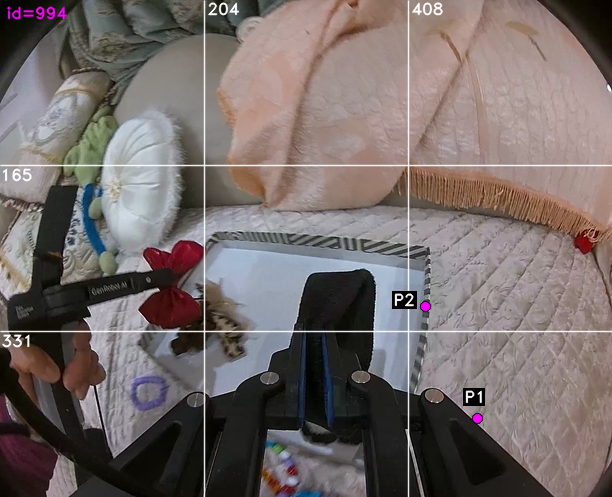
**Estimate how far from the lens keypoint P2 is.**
around 8.0 inches

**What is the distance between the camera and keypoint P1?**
around 5.4 inches

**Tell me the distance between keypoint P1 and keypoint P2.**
around 4.9 inches

